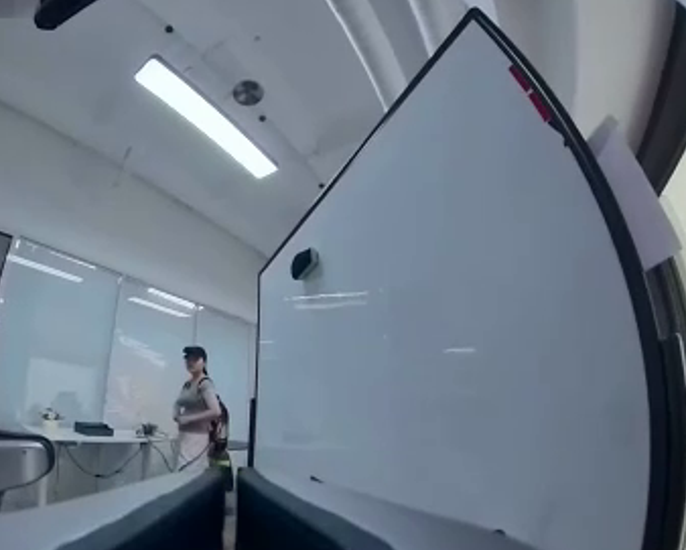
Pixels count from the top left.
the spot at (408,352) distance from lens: 560 mm
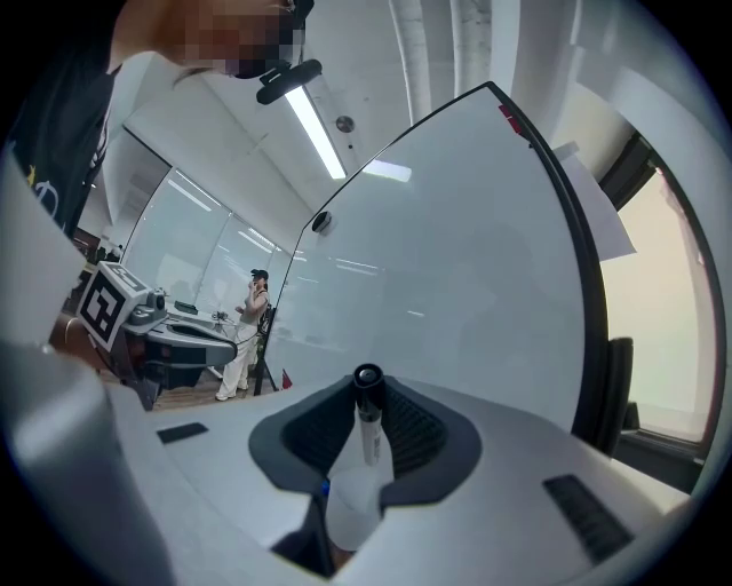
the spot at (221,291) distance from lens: 2234 mm
